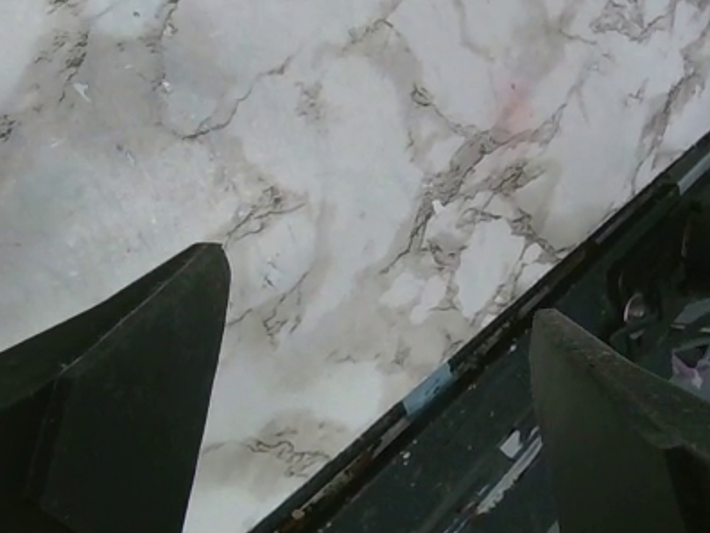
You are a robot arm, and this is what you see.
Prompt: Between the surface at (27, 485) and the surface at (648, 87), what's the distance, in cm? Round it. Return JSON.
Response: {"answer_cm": 45}

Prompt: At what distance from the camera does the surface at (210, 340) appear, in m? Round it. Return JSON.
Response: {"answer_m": 0.14}

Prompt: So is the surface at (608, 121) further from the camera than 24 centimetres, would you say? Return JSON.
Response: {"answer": true}

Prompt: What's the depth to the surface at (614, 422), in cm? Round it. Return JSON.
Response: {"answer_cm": 9}

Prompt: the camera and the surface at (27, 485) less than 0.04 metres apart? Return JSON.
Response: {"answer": false}

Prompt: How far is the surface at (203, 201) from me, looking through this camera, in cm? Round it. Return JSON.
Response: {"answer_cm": 25}

